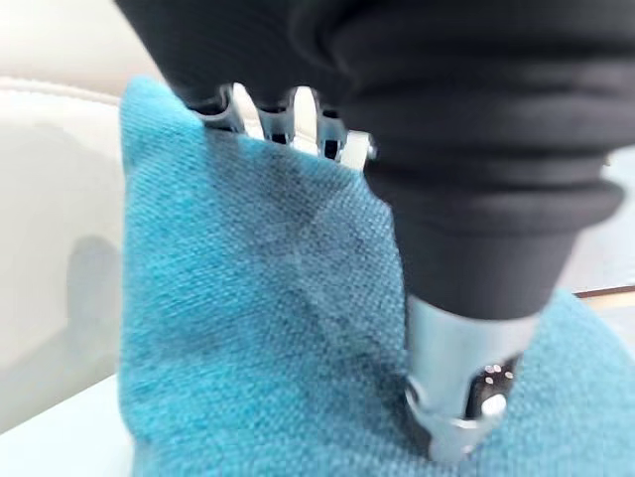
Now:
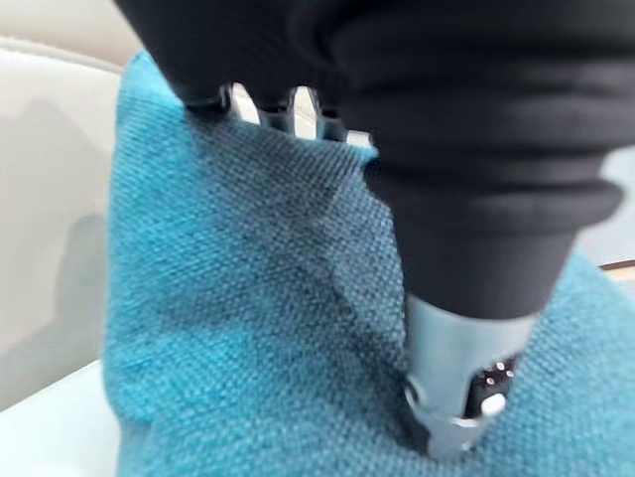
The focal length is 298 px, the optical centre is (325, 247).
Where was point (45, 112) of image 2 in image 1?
[53, 147]
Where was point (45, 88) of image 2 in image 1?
[52, 124]
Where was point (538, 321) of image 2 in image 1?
hidden
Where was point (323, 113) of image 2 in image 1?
on the gripper
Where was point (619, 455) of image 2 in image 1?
out of view
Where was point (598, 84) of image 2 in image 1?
on the gripper
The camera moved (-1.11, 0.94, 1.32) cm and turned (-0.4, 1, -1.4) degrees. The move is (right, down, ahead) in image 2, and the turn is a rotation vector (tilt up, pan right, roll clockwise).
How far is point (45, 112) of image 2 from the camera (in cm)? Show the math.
Same point in image 1: (53, 147)
Lens distortion: small
Without the rotation = (53, 147) rotated by (0.4, -1, 1.4) degrees = (45, 136)
Parallax in y = 136 - 112 = 24 px
Pixels from centre = 136 - 247 = -111 px
Depth = (focal length · move down - pixels from centre · move ahead) / parallax = (298 · 0.94 - (-111) · 1.32) / 24 = (280.12 - (-146.52)) / 24 = 426.64 / 24 = 17.8 cm
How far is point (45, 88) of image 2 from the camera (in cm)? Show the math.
Same point in image 1: (52, 124)
Lens distortion: small
Without the rotation = (52, 124) rotated by (0.4, -1, 1.4) degrees = (45, 113)
Parallax in y = 113 - 88 = 25 px
Pixels from centre = 113 - 247 = -134 px
Depth = (focal length · move down - pixels from centre · move ahead) / parallax = (298 · 0.94 - (-134) · 1.32) / 25 = (280.12 - (-176.88)) / 25 = 457 / 25 = 18.3 cm
